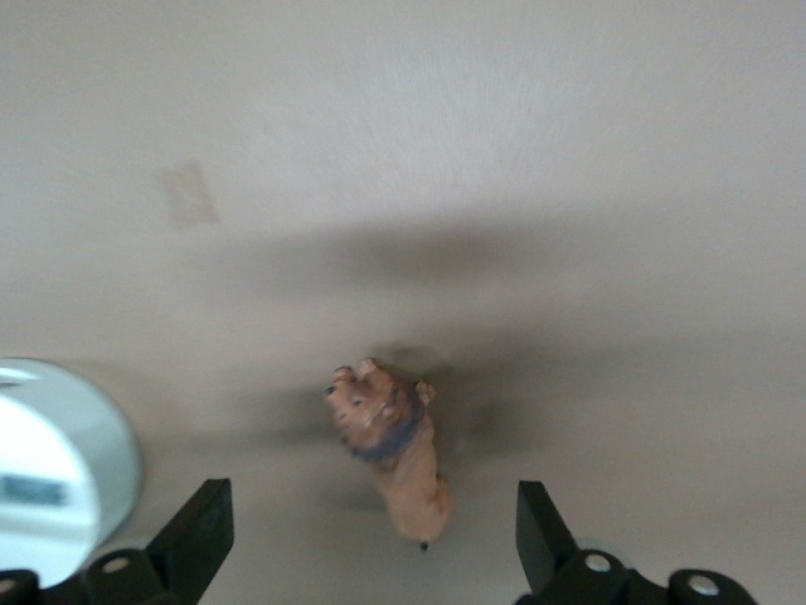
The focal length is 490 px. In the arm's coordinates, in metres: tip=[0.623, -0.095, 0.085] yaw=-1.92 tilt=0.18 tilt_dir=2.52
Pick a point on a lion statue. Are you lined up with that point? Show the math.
Lion statue: pixel (392, 449)
Where the gripper would land: (382, 454)
Error right in the image ≈ 0.003 m
Error up in the image ≈ 0.001 m
Image right, in the arm's axes = (cos(yaw), sin(yaw)) = (cos(-1.92), sin(-1.92)) = (-0.342, -0.940)
Image up, in the arm's axes = (-sin(yaw), cos(yaw)) = (0.940, -0.342)
Move = error right * image right + error up * image up = 0.003 * (-0.342, -0.940) + 0.001 * (0.940, -0.342) = (0.000, -0.003) m
Goal = tip + move = (0.623, -0.095) + (0.000, -0.003) = (0.623, -0.098) m
Distance to move = sqrt(0.000^2 + (-0.003)^2) = 0.003 m
Lined up (within 0.02 m)? 0.003 < 0.02, so yes
